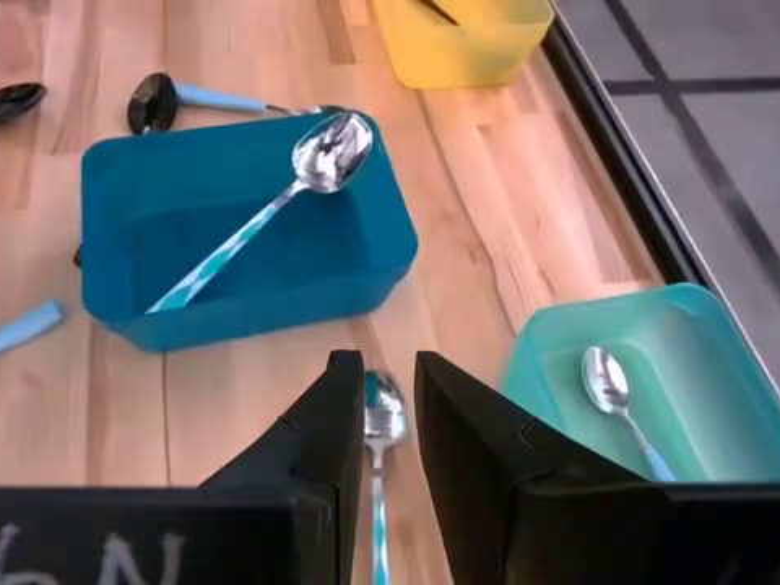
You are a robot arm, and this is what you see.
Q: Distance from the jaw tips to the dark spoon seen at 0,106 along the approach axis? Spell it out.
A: Thirteen inches.
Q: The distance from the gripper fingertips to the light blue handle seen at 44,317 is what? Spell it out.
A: Eleven inches.
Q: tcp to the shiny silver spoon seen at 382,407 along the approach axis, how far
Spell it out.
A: Seven inches.
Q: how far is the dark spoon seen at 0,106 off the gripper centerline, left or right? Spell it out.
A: Left: eleven inches.
